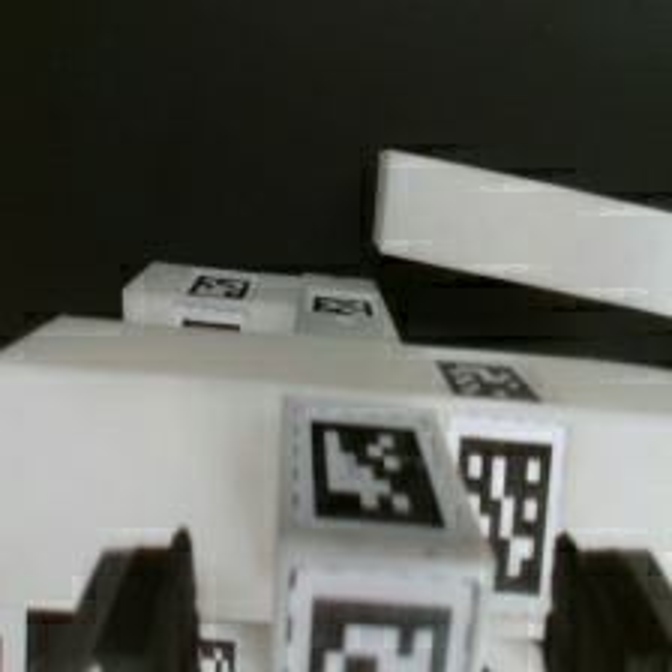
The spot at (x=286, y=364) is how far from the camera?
about 106 millimetres
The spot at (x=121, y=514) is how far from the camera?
about 98 millimetres
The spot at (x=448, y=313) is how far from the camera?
about 201 millimetres
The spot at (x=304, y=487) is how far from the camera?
about 72 millimetres
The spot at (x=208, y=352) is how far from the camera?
about 107 millimetres
